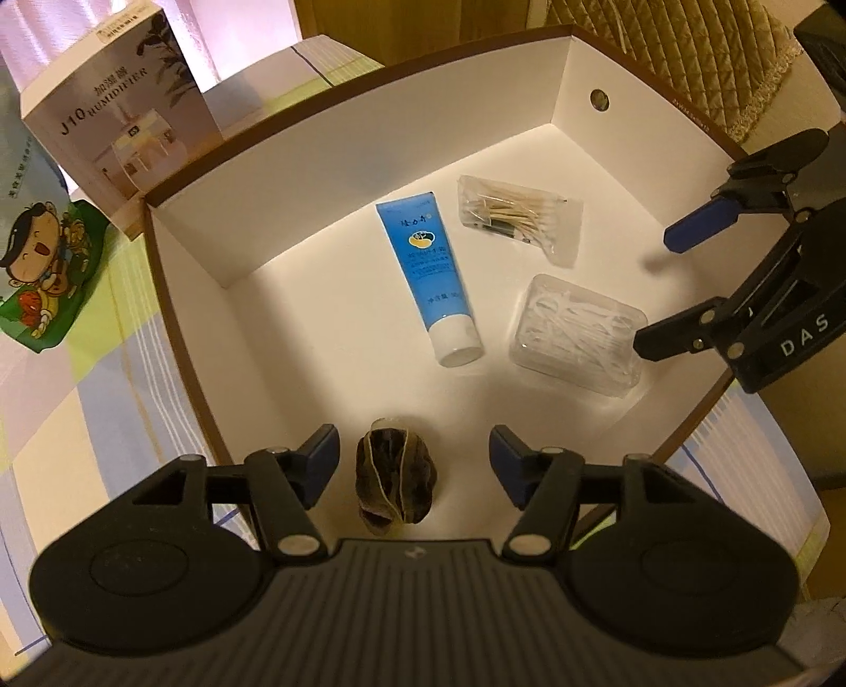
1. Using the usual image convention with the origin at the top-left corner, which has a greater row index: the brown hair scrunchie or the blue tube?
The brown hair scrunchie
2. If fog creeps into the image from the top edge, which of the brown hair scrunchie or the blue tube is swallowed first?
The blue tube
